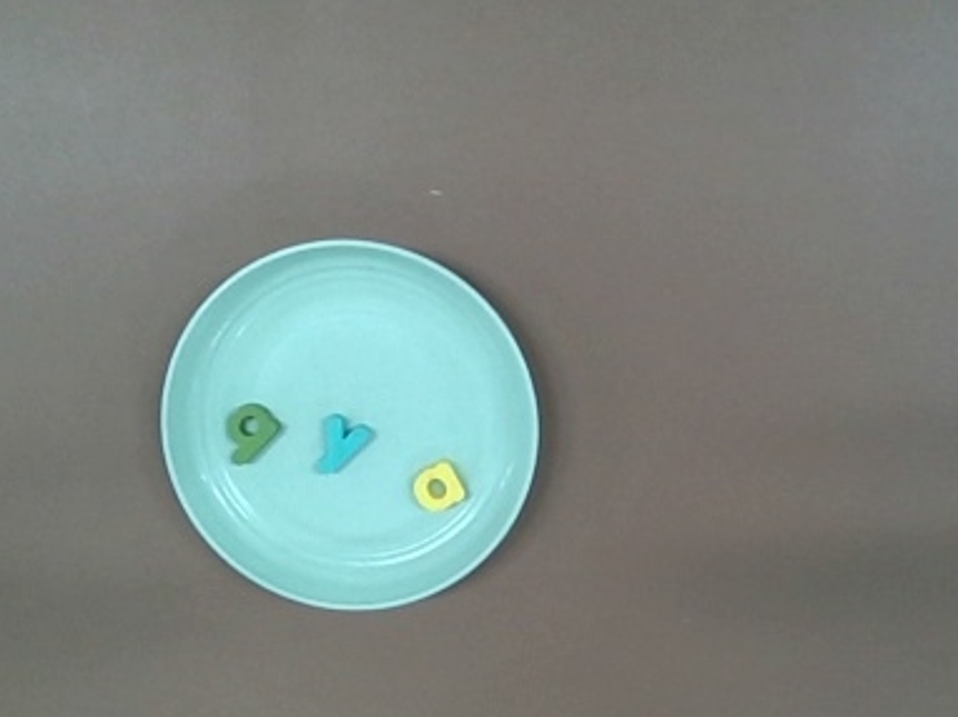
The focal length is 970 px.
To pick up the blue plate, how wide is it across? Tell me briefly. Close to 7.8 inches.
